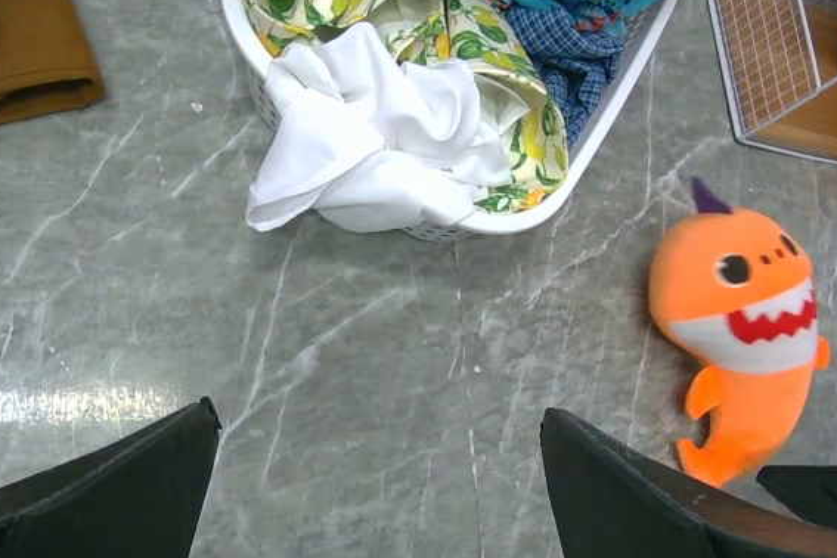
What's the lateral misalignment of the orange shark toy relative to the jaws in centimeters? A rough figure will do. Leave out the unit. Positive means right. 24
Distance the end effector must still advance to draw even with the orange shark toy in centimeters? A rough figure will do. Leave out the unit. 21
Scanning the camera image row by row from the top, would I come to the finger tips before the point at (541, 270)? no
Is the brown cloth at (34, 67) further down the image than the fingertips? no
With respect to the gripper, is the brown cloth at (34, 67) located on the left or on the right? left
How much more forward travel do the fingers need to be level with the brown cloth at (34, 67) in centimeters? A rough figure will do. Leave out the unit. 24
